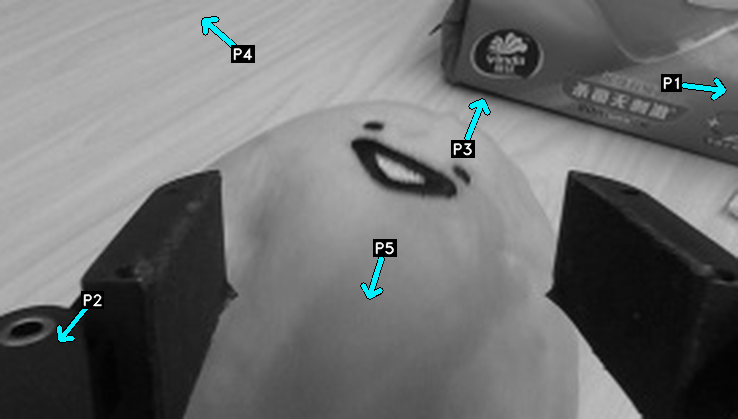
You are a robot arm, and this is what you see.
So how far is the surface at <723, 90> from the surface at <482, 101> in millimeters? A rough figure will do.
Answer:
approx 117 mm
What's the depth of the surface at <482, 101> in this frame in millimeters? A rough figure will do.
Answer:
The depth is 336 mm.
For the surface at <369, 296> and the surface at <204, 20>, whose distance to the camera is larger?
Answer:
The surface at <204, 20> is further.
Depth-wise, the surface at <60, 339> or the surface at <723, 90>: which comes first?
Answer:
The surface at <60, 339> is nearer the lens.
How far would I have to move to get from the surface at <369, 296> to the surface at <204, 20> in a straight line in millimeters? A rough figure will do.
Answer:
About 309 mm apart.
